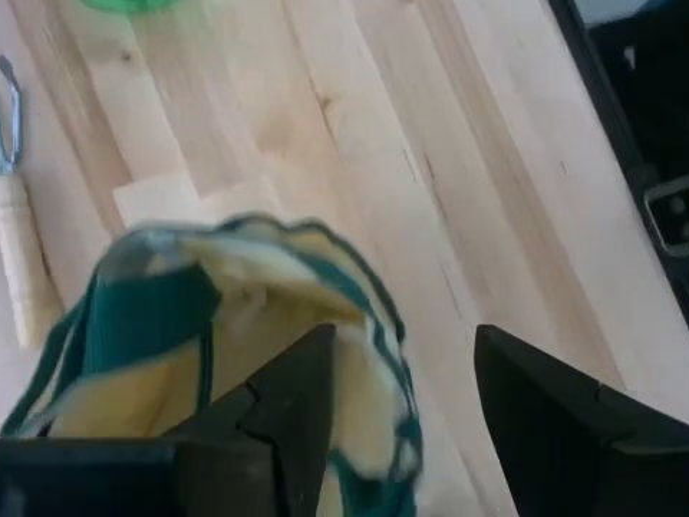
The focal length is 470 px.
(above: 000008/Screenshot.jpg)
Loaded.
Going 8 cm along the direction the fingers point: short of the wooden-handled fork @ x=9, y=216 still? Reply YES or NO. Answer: YES
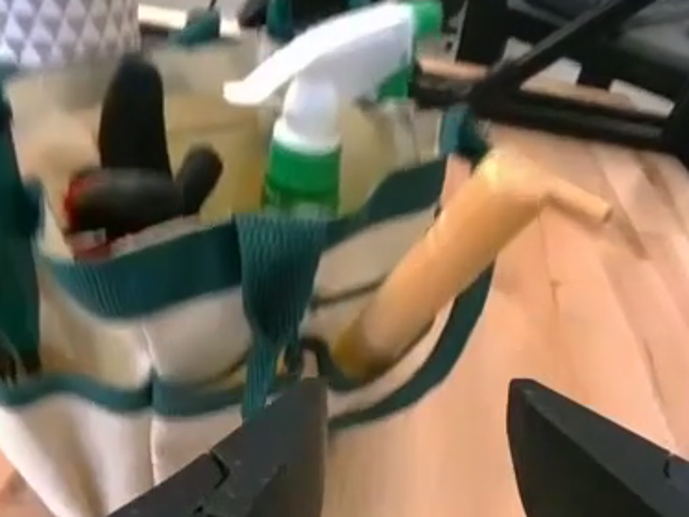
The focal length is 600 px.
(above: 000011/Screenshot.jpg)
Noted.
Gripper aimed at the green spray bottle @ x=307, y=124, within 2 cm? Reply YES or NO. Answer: NO
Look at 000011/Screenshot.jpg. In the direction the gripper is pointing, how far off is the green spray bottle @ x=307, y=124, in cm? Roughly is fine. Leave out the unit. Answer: 14
